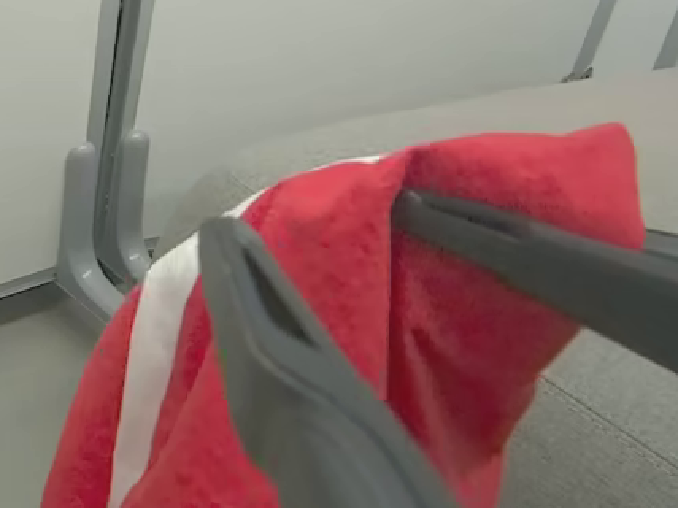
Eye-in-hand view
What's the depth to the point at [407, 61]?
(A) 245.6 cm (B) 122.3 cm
B

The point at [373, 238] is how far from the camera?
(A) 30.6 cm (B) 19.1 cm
B

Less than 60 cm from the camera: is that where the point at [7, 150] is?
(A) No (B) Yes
A

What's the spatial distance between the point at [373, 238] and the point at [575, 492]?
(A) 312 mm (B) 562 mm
A

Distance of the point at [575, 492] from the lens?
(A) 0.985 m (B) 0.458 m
B

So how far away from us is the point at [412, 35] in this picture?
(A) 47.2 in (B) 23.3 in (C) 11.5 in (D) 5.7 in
A

